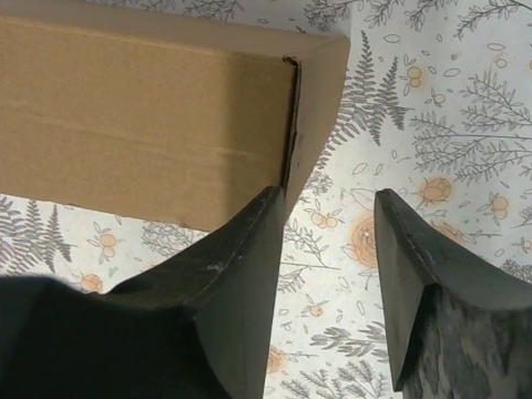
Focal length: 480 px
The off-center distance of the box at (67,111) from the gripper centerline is 8.3 centimetres to the left.
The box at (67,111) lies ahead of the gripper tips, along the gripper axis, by 2.1 centimetres.
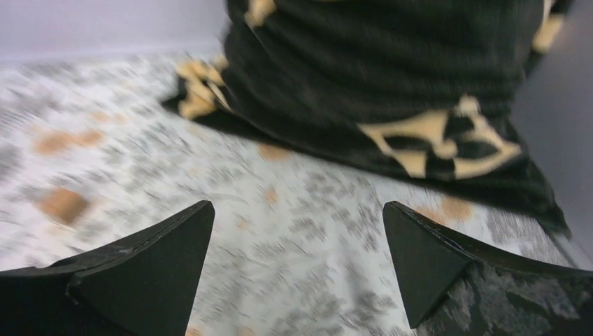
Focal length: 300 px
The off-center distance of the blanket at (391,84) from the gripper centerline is 7.9 centimetres to the right.
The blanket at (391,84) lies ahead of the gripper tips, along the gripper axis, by 14.0 centimetres.
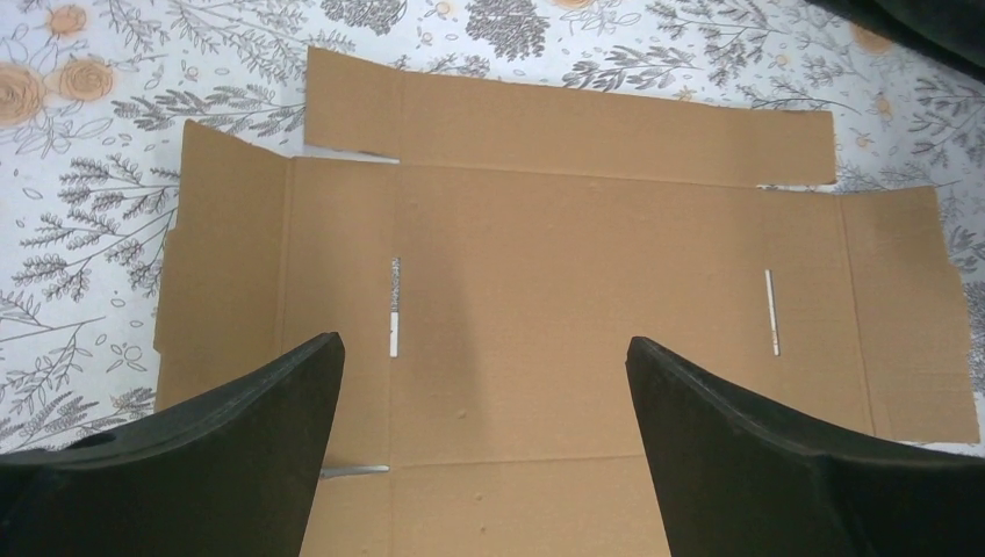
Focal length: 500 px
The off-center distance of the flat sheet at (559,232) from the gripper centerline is 4.3 centimetres to the right.
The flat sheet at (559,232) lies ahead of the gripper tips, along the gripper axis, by 15.2 centimetres.
